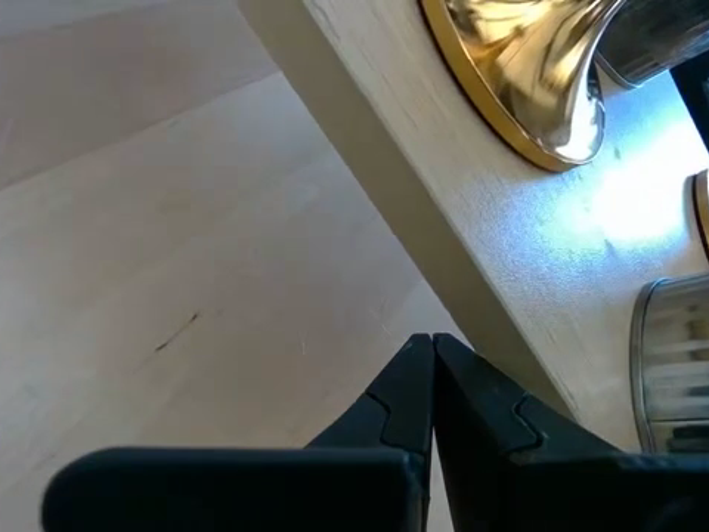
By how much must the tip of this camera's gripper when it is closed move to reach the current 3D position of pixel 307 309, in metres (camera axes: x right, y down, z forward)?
(-0.039, 0.001, 0.125)

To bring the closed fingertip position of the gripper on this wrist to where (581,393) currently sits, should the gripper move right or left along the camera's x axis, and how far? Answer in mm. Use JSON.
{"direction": "right", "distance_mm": 28}

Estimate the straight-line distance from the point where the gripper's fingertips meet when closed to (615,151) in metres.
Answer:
0.09

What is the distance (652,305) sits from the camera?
0.12 m

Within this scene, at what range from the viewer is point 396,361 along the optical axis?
88 millimetres

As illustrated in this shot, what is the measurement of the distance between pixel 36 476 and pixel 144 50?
0.17 metres

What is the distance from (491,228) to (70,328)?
15.2 centimetres

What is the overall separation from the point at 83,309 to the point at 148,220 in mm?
43

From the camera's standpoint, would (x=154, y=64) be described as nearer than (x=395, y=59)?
No

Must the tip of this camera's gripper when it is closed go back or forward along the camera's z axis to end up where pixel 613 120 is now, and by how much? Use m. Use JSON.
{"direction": "forward", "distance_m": 0.042}

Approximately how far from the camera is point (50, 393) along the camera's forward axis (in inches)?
6.40

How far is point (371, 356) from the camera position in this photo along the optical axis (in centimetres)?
25.0

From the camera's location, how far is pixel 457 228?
0.08 meters

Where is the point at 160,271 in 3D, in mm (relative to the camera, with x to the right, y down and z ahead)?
(-77, 2, 196)

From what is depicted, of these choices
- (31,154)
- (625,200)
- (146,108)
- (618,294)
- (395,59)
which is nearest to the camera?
(395,59)

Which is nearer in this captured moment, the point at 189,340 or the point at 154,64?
the point at 189,340

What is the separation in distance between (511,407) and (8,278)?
6.63 inches

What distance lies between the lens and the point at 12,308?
6.42 inches

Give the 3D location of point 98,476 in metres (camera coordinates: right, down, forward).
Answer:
(-0.019, 0.016, 0.037)

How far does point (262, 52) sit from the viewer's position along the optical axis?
260 mm

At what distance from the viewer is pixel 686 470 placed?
0.03 meters

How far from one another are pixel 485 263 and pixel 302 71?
45 mm

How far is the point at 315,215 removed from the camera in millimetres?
253

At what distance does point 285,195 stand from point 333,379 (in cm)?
9.4

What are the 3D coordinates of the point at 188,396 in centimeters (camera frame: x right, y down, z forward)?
(-6.4, 5.1, 18.9)

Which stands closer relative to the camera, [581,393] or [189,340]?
[581,393]

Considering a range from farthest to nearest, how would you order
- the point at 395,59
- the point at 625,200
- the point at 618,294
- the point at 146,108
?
the point at 146,108 > the point at 625,200 > the point at 618,294 > the point at 395,59
